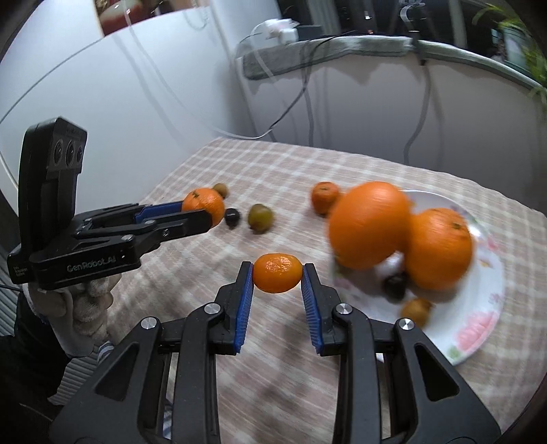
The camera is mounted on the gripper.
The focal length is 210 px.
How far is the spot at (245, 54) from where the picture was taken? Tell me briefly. The spot at (245, 54) sits 439 millimetres from the camera.
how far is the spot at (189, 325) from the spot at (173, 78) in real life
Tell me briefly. Between the spot at (173, 78) and the spot at (189, 325), the distance is 524 millimetres.
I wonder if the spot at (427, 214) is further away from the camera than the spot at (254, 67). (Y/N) N
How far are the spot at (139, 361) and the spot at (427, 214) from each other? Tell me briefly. The Euclidean distance from the spot at (139, 361) to the spot at (427, 214) measures 201 millimetres.
